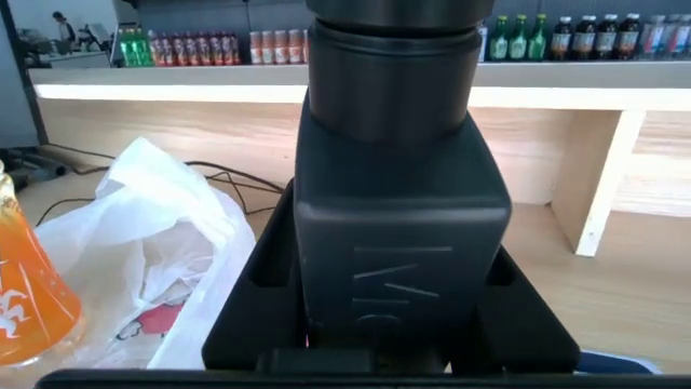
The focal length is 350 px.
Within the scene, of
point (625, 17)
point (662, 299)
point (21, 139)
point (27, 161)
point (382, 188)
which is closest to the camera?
point (382, 188)

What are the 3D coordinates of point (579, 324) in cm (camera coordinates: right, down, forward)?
(18.2, 10.0, 27.4)

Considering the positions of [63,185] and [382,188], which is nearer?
[382,188]

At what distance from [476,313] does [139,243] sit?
36.4cm

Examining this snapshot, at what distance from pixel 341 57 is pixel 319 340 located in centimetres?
6.0

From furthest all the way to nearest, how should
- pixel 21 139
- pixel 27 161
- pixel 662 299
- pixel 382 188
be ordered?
pixel 27 161
pixel 21 139
pixel 662 299
pixel 382 188

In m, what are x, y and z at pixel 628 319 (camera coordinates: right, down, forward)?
(0.221, 0.096, 0.275)

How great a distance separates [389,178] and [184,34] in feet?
6.732

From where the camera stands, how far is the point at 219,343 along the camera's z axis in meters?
0.067

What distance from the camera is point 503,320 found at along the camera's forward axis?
0.239 ft

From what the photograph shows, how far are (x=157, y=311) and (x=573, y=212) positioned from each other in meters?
0.408

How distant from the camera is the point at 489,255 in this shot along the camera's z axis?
2.50 inches

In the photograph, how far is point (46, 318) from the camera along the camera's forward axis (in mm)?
261

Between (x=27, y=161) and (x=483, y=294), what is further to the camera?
(x=27, y=161)

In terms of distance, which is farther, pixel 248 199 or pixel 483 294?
pixel 248 199

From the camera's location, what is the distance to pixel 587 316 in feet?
0.918

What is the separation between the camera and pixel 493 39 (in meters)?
1.540

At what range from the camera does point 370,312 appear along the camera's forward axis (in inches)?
2.87

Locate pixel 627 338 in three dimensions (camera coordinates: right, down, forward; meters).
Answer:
(0.209, 0.105, 0.261)

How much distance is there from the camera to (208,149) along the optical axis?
1.691 feet

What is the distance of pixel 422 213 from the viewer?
0.058m

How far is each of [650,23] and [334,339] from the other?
74.66 inches

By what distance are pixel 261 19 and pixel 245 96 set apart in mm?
1697
